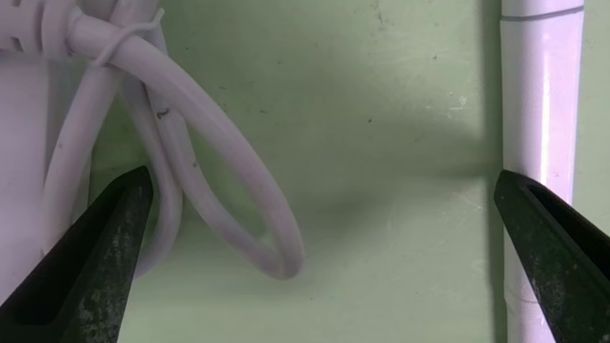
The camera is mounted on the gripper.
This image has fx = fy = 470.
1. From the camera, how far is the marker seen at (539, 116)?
roughly 11.8 centimetres
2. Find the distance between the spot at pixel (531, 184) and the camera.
roughly 11.6 centimetres
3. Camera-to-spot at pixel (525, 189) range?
roughly 11.3 centimetres
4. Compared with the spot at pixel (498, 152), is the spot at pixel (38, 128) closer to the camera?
yes
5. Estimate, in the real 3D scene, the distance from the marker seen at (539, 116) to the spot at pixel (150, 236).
roughly 11.0 centimetres
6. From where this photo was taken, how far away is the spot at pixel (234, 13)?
roughly 11.7 centimetres
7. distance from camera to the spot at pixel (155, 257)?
roughly 13.5 centimetres
